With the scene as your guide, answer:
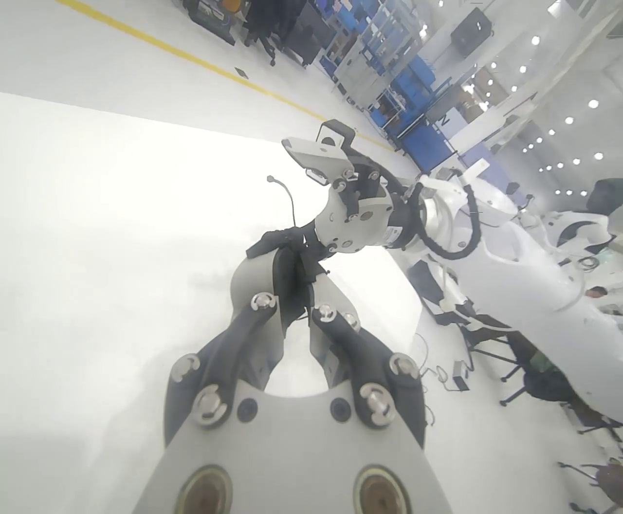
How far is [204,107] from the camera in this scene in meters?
1.51

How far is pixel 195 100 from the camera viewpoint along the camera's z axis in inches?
58.87

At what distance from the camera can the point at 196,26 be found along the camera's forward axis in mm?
2019

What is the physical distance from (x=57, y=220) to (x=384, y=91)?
5.74 metres

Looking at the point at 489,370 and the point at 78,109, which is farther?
the point at 489,370

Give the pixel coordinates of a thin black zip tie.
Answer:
[291,200]

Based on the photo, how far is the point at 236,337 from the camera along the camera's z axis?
3.17 inches

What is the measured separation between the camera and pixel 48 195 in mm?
217

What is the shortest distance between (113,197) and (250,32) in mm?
3411

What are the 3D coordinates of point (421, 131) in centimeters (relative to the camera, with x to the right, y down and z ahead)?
(255.6, -258.7, 454.6)

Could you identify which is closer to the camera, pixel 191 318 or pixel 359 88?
pixel 191 318

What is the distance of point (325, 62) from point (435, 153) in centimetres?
290.5

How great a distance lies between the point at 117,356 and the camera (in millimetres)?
189

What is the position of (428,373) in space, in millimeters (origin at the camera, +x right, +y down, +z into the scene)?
(1001, 921, 1693)

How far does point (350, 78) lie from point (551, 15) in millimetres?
3380

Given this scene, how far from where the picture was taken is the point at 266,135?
188.7 centimetres

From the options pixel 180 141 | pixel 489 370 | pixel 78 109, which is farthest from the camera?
pixel 489 370

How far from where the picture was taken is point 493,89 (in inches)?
174.03
